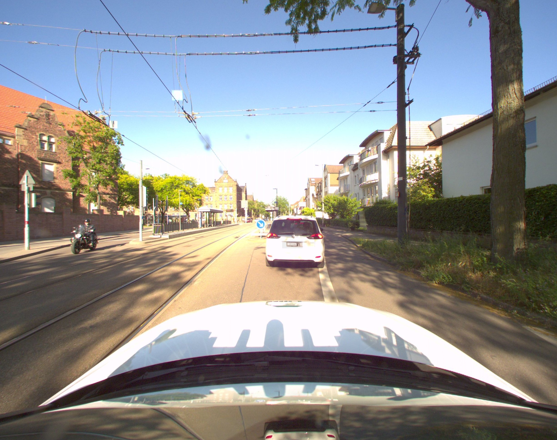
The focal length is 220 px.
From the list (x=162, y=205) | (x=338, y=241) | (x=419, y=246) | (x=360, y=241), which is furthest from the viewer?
(x=162, y=205)

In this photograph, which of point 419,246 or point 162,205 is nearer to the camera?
point 419,246

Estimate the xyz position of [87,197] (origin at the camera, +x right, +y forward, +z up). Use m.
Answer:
(-27.54, 32.09, 3.21)

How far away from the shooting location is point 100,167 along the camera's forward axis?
3031 cm

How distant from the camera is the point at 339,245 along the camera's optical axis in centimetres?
1226

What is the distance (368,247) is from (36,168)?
42.4 meters

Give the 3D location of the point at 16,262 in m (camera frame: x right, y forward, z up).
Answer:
(-10.23, 8.77, -1.66)

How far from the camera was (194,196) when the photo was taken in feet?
186

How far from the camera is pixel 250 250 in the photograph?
10557 mm

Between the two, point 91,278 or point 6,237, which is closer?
point 91,278

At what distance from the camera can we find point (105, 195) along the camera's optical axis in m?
37.4

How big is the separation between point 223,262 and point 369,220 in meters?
14.4

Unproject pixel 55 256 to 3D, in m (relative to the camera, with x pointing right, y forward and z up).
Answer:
(-9.86, 9.91, -1.60)

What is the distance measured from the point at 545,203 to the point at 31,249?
21527mm

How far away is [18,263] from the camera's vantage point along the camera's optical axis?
850 centimetres

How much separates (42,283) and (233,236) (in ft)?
45.7

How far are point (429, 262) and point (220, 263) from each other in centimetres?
622

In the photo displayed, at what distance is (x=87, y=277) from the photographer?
6298mm

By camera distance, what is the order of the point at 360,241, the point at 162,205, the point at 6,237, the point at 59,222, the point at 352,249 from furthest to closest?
the point at 162,205 → the point at 59,222 → the point at 6,237 → the point at 360,241 → the point at 352,249

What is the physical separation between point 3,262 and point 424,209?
1883 centimetres

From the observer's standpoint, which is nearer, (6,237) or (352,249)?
(352,249)

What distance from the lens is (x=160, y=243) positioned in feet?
49.6

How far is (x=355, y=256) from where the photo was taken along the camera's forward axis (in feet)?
29.4
